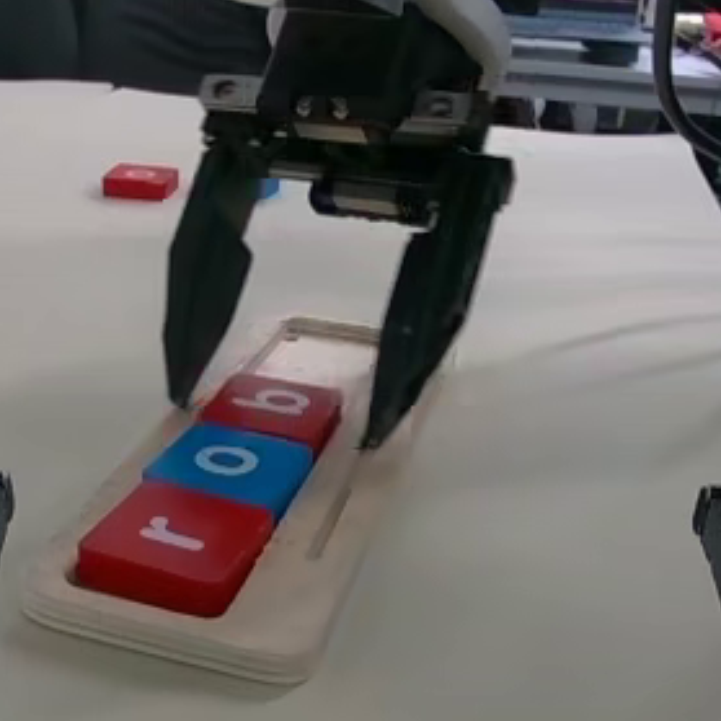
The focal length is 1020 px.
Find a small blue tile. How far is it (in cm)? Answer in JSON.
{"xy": [244, 466], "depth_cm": 22.4}
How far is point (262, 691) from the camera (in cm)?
18.8
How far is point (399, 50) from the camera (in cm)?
22.3
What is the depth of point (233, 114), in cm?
24.8
